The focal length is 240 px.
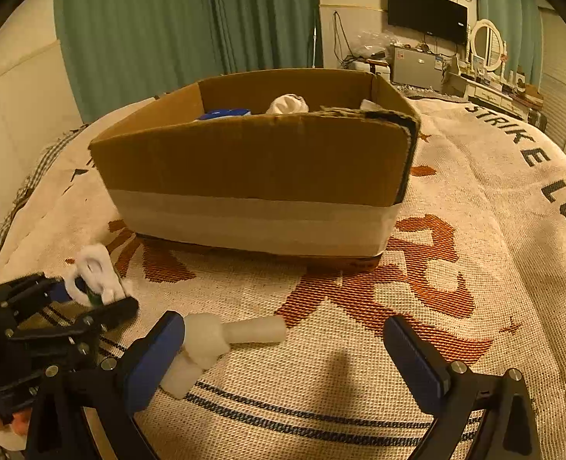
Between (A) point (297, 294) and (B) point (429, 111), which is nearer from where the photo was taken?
(A) point (297, 294)

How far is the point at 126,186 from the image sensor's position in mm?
137

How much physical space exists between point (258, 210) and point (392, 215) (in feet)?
0.24

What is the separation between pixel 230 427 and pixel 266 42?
7.569ft

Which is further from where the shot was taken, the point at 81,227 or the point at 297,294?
the point at 81,227

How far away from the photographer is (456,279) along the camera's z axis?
0.14m

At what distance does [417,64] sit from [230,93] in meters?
1.69

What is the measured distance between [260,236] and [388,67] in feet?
5.67

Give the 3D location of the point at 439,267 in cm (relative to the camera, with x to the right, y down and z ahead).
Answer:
(11.8, 2.6, 15.0)

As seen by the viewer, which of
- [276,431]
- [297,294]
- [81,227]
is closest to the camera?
[276,431]

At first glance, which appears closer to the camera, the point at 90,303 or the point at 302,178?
the point at 302,178

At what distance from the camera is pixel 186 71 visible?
133.0 cm

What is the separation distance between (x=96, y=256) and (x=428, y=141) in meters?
0.39

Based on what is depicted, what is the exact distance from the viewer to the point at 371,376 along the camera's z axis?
109 mm

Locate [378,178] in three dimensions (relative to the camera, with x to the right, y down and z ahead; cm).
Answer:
(4.4, -2.4, 10.4)

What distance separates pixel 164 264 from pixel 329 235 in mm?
133

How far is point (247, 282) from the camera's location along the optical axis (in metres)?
0.16

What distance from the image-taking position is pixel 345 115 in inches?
3.44

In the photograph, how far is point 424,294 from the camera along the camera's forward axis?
13.7 cm

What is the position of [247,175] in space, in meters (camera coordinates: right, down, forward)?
(-0.017, -0.026, 0.113)

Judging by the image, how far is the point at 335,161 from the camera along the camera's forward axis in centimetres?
10.1

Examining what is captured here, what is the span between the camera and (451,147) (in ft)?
0.80

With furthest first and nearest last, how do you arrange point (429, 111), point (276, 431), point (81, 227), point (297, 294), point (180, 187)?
point (429, 111) → point (81, 227) → point (297, 294) → point (180, 187) → point (276, 431)
